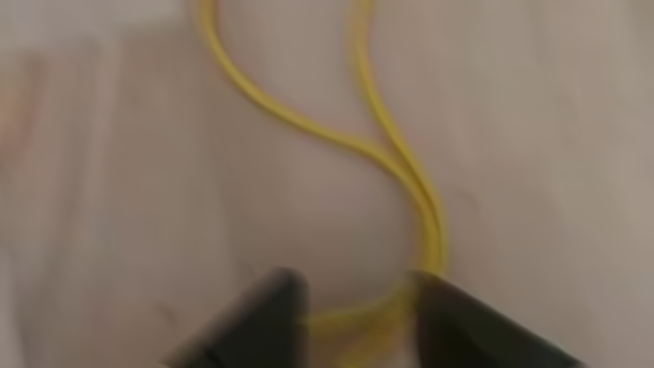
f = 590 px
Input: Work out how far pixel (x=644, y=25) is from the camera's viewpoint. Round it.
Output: about 13 centimeters
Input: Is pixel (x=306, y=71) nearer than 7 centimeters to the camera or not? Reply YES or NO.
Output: NO
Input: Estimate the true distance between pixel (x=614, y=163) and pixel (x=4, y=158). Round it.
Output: about 13 centimeters
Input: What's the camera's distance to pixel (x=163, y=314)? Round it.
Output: about 12 centimeters
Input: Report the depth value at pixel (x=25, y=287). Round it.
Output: about 12 centimeters
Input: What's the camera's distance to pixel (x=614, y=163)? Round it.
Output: about 12 centimeters
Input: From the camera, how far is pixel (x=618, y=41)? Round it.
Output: about 12 centimeters
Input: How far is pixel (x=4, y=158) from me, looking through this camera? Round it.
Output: about 12 centimeters
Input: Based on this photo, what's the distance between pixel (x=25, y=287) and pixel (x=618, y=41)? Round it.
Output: about 13 centimeters
